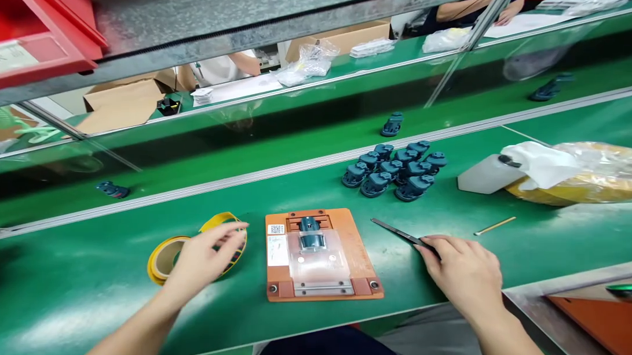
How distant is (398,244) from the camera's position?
39.1 centimetres

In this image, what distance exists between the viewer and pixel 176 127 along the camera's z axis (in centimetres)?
83.0

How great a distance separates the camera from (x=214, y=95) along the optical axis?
33.43 inches

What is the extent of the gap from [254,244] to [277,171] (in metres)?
0.232

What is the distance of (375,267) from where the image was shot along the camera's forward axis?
0.359 metres

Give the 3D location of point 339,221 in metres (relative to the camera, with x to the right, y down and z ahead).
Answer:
(0.044, 0.120, 0.393)

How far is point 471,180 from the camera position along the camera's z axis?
18.06 inches

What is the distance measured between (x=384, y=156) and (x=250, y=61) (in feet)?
3.265

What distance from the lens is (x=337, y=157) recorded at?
51.6 cm

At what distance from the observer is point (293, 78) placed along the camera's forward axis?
2.919 ft

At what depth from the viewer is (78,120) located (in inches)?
32.61

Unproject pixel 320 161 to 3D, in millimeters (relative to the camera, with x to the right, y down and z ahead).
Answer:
(8, -57, 501)

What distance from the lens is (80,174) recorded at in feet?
2.940

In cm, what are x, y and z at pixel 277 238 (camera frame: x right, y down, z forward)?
(-7.9, 16.8, 37.1)
